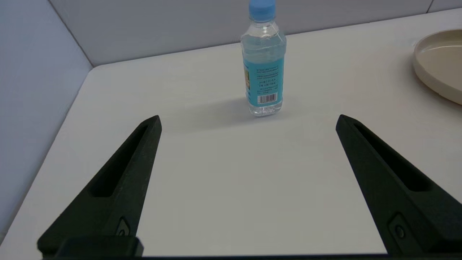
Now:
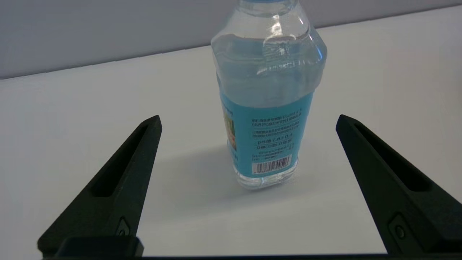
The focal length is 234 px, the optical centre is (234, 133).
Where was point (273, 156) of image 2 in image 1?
[267, 92]
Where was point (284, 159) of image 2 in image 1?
[273, 94]
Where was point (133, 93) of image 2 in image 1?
[189, 69]
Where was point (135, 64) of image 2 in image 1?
[188, 52]
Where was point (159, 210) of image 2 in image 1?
[209, 125]
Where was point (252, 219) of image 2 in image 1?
[257, 128]
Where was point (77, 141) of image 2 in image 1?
[160, 94]
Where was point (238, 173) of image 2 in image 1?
[250, 105]
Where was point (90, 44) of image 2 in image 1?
[161, 39]
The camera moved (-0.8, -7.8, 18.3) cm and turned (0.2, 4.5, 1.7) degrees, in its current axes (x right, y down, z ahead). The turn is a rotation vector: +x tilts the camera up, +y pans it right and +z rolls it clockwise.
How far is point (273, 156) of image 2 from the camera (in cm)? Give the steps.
Same point in image 1: (267, 92)
Lens distortion: small
With the camera's turn undone = (267, 92) rotated by (-0.2, -4.5, -1.7) degrees = (247, 92)
Parallax in y = 92 - 156 = -64 px
Pixels from centre = 92 - 133 = -41 px
Depth = (focal length × move down - pixels from centre × move ahead) / parallax = (234 × (-7.8) - (-41) × 18.3) / (-64) = (-1825.2 - (-750.3)) / (-64) = -1074.9 / (-64) = 16.8 cm
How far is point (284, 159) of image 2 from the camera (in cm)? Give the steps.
Same point in image 1: (273, 94)
Lens distortion: small
With the camera's turn undone = (273, 94) rotated by (-0.2, -4.5, -1.7) degrees = (253, 94)
Parallax in y = 94 - 159 = -65 px
Pixels from centre = 94 - 133 = -39 px
Depth = (focal length × move down - pixels from centre × move ahead) / parallax = (234 × (-7.8) - (-39) × 18.3) / (-65) = (-1825.2 - (-713.7)) / (-65) = -1111.5 / (-65) = 17.1 cm
